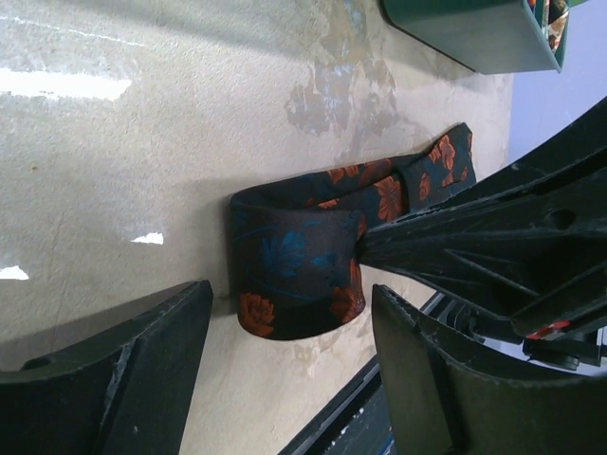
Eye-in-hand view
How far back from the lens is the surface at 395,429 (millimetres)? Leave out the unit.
108
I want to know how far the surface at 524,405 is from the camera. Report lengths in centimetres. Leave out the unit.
4.6
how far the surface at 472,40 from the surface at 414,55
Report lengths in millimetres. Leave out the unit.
44
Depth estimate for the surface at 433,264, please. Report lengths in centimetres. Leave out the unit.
16.9
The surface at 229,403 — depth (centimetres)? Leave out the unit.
17.1
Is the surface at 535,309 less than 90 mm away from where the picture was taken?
nope
